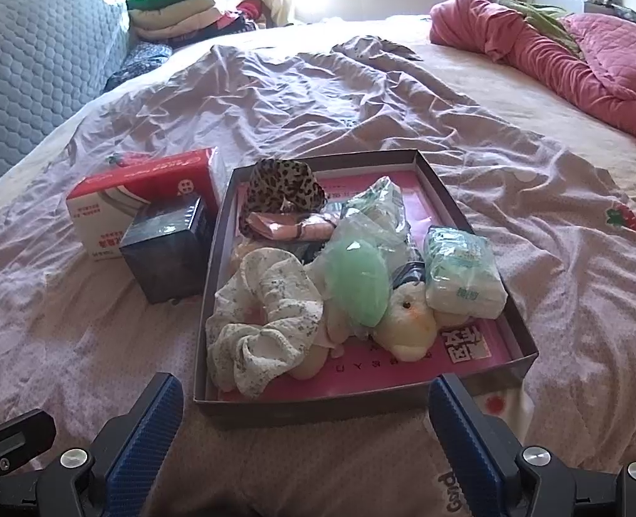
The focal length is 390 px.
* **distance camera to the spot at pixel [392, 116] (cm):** 55
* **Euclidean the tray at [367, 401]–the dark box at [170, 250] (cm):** 21
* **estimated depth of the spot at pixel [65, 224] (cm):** 46
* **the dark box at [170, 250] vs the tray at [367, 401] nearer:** tray
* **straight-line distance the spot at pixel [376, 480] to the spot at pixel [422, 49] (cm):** 119
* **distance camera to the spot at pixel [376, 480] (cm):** 23
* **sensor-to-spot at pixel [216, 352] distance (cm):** 24
